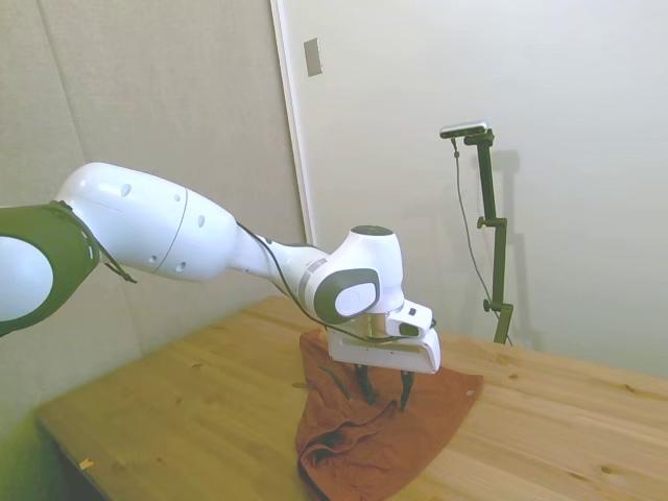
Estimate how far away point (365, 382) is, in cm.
76.4
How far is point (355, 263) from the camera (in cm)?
61.7
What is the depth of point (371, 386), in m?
0.780
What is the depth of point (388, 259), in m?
0.639
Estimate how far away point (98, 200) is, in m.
0.417
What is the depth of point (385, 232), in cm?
63.9
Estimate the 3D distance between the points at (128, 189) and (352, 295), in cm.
32.1
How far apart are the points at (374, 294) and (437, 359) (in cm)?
16.6
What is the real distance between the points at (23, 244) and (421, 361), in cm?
56.6
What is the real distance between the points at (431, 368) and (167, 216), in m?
0.479
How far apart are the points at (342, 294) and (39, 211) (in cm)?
36.9
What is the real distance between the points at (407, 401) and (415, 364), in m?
0.088
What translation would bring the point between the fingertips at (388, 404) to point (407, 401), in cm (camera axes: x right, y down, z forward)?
2.9, -1.8, -3.3
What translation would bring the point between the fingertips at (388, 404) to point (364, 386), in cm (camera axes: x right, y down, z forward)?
-4.5, -3.5, -0.7
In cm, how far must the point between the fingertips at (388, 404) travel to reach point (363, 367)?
9.1
